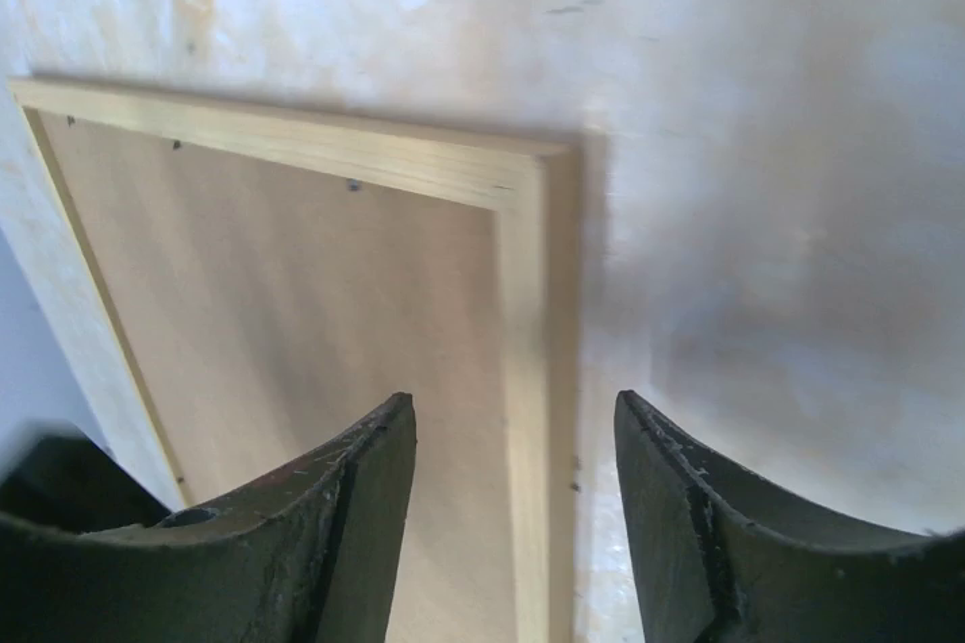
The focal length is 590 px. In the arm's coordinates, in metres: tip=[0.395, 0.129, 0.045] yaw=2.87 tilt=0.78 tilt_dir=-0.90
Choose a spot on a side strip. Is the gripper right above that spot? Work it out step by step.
Side strip: at (525, 332)
Where the gripper would land: (576, 361)
Gap right in the picture: about -0.016 m
Gap up in the picture: about 0.005 m
Picture right, in the arm's axes = (cos(yaw), sin(yaw)) = (cos(2.87), sin(2.87)) = (-0.963, 0.268)
Picture up, in the arm's axes = (-sin(yaw), cos(yaw)) = (-0.268, -0.963)
Move = gap right * picture right + gap up * picture up = -0.016 * (-0.963, 0.268) + 0.005 * (-0.268, -0.963) = (0.014, -0.009) m
Goal = tip + move = (0.395, 0.129) + (0.014, -0.009) = (0.409, 0.120) m
Distance to move = sqrt(0.014^2 + (-0.009)^2) = 0.017 m
Lined up (within 0.02 m)? 0.017 < 0.02, so yes
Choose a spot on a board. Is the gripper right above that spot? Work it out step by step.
Board: at (268, 305)
Where the gripper would land: (576, 361)
Gap right in the picture: about -0.176 m
Gap up in the picture: about -0.031 m, after correcting for the viewing angle (in raw pixels, the point is above the landing spot)
Picture right, in the arm's axes = (cos(yaw), sin(yaw)) = (cos(2.87), sin(2.87)) = (-0.963, 0.268)
Picture up, in the arm's axes = (-sin(yaw), cos(yaw)) = (-0.268, -0.963)
Move = gap right * picture right + gap up * picture up = -0.176 * (-0.963, 0.268) + (-0.031) * (-0.268, -0.963) = (0.178, -0.017) m
Goal = tip + move = (0.395, 0.129) + (0.178, -0.017) = (0.573, 0.112) m
Distance to move = sqrt(0.178^2 + (-0.017)^2) = 0.179 m
Lined up (within 0.02 m)? 0.179 >= 0.02, so no
